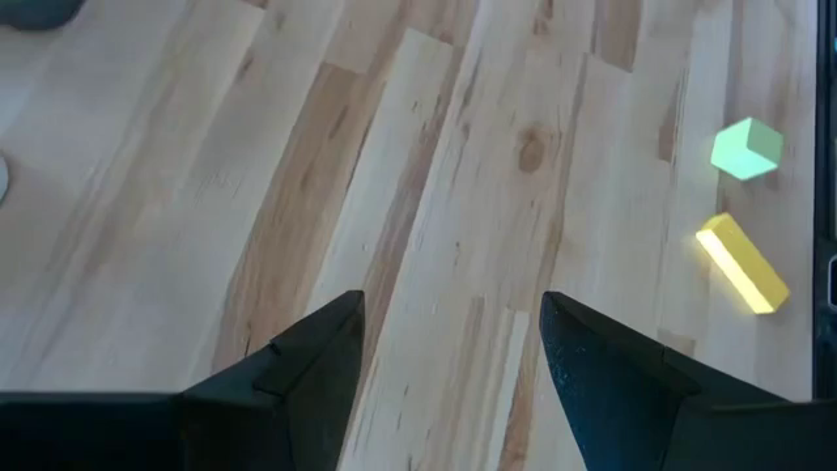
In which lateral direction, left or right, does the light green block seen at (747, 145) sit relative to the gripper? right
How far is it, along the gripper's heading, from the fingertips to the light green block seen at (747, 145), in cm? 21.8
